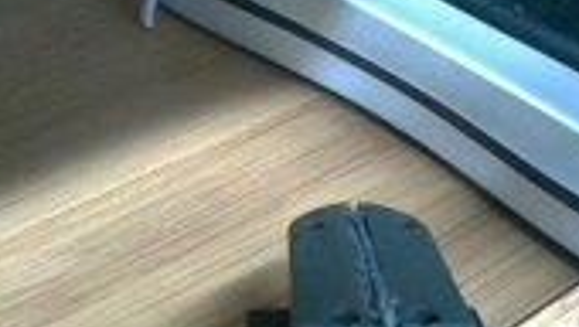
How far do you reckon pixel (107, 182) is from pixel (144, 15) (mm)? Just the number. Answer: 51
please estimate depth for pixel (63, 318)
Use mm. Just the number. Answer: 113
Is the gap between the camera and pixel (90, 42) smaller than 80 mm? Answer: No.
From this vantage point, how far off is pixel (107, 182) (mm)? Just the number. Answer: 135
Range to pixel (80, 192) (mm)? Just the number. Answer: 133
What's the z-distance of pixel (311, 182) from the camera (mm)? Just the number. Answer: 139
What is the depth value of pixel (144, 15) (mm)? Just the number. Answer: 171
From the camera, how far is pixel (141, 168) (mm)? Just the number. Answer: 138
